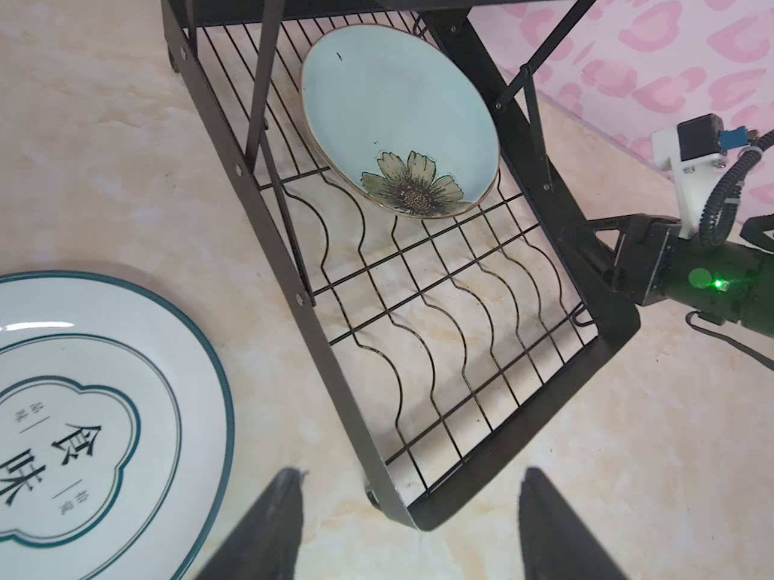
If we only count the gripper's forward direction, how far is the white plate near (x=34, y=449) from the fingertips? -> roughly 10.0 centimeters
How far should the hand move laterally to line up with the white plate near (x=34, y=449)? -> left: 21.0 centimeters
